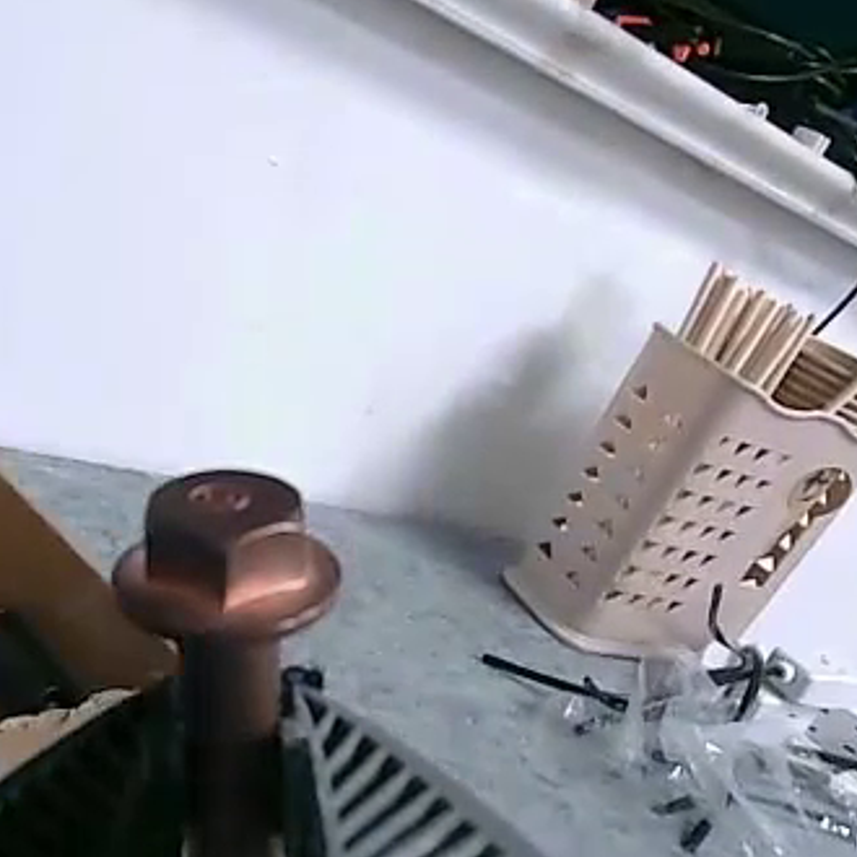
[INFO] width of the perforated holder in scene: 5 in
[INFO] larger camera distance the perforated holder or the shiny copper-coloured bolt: the perforated holder
